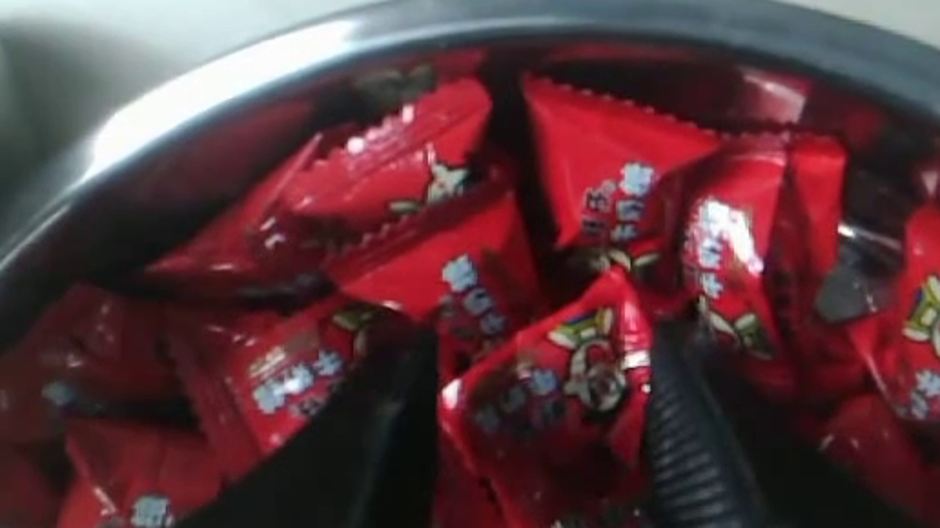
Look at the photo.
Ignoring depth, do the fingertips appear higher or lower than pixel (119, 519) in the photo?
higher
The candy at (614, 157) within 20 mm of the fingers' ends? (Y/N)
N
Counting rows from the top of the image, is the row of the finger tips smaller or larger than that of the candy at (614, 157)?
larger
